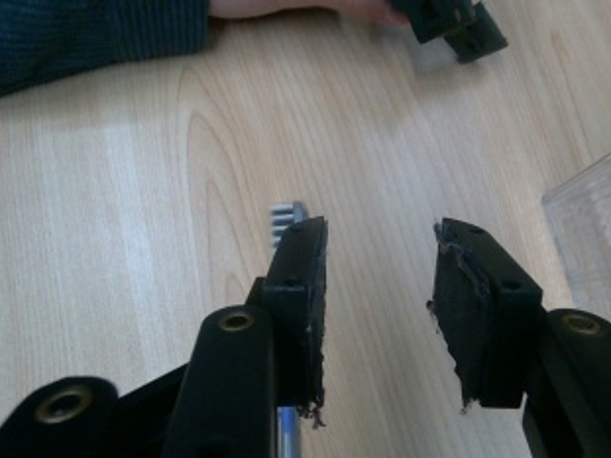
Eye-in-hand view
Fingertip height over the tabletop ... 10.4 centimetres
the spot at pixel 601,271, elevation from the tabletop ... 2.7 centimetres
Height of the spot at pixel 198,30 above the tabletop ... 2.1 centimetres
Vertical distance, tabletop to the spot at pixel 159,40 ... 2.0 centimetres
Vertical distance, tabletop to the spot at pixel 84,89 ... 0.0 centimetres
